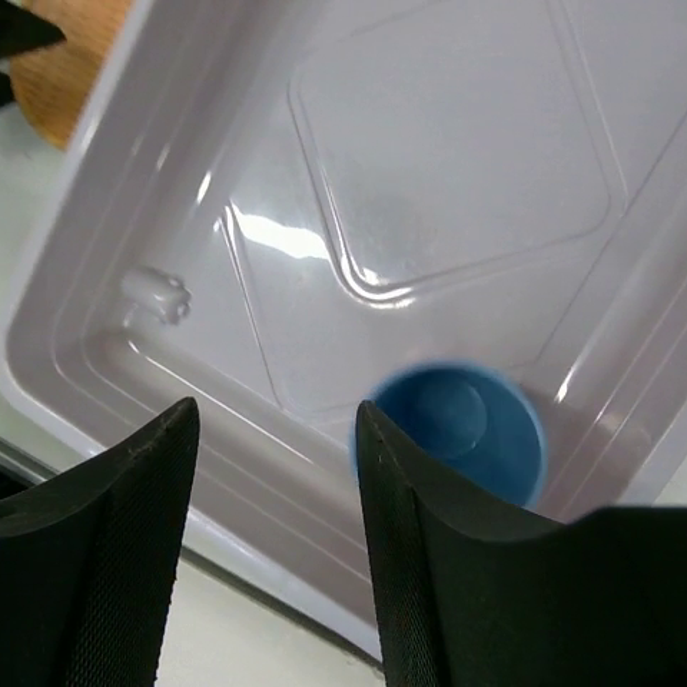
(1) Which direction, right or left, gets the round yellow woven plate near [53, 78] over to the blue cup near [471, 418]?
Solution: right
(2) moving the gripper 300 mm forward: do the fingertips end up short of the round yellow woven plate near [53, 78]?
Solution: yes
